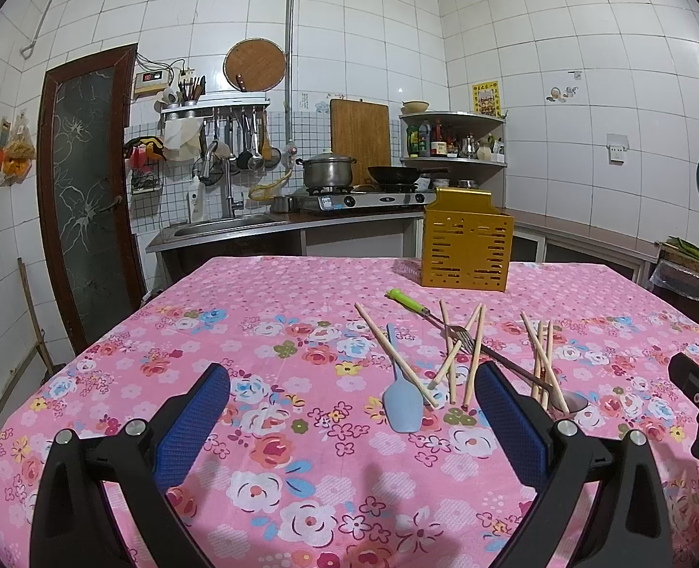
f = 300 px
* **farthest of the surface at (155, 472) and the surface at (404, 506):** The surface at (404, 506)
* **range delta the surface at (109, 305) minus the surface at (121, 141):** 241 mm
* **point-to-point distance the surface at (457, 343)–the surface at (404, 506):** 196 mm
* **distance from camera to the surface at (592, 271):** 565 mm
